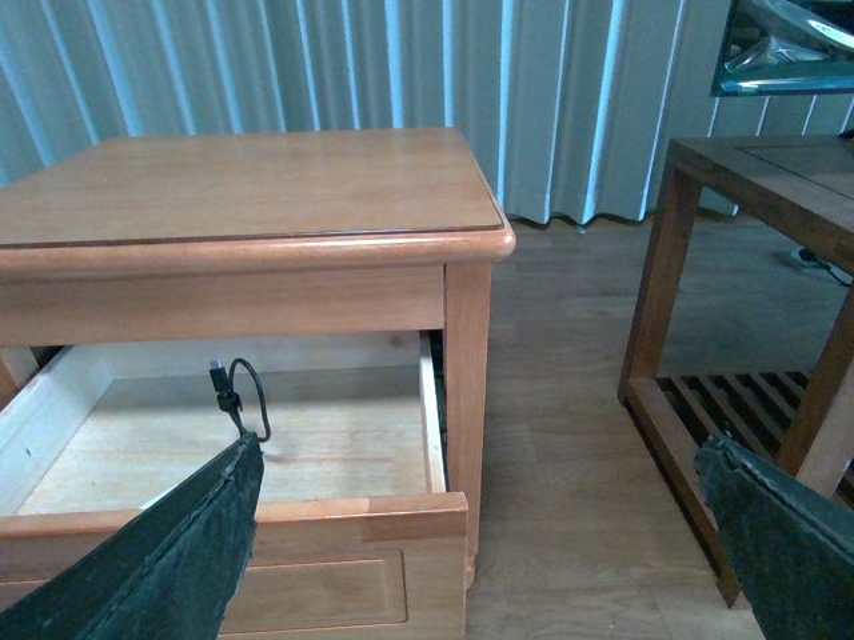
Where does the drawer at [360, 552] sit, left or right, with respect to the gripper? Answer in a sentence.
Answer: Aligning the TCP with the drawer requires a shift to the left.
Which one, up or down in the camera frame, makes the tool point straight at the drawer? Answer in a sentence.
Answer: To be aimed dead at the drawer, I should move in my camera view down.
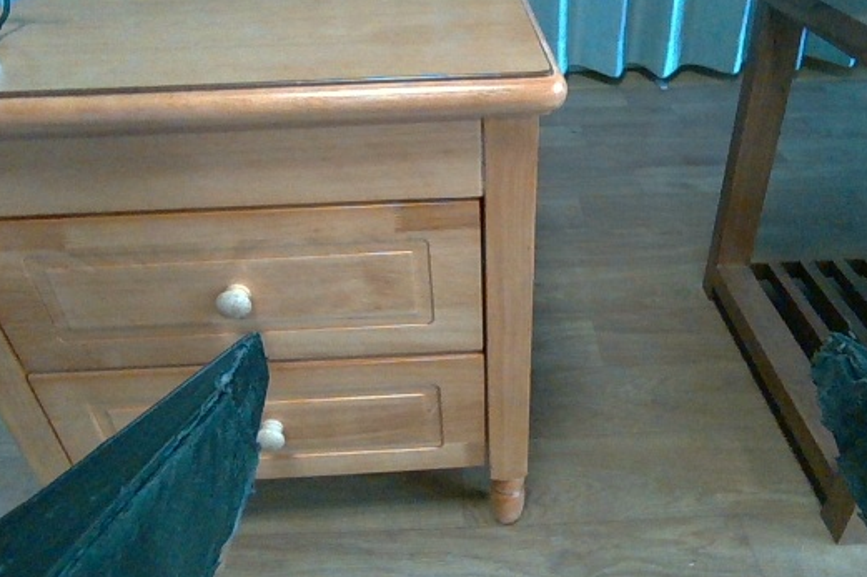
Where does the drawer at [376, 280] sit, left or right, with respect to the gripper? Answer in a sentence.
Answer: Aligning the TCP with the drawer at [376, 280] requires a shift to the left.
